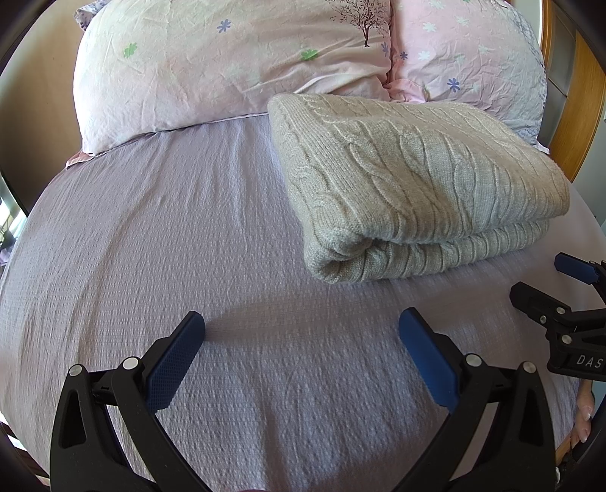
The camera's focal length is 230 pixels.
Give me the direct distance from the lilac bed sheet at (170, 246) to the spot at pixel (130, 232). (in mm) Answer in a sentence.
Answer: The lilac bed sheet at (170, 246) and the spot at pixel (130, 232) sit about 51 mm from each other.
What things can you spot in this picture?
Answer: Folded knitwear, pillows, a bed sheet, black-and-blue grippers, part of a hand
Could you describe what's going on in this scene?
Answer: A folded, cable-knit item lies on a bed covered with a pale purple sheet, with patterned pillows behind it. Black gripper fingers with blue pads reach in from the bottom of the view. At the right edge, part of another black device and a bit of someone's hand can be seen.
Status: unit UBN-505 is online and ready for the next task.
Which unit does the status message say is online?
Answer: UBN-505
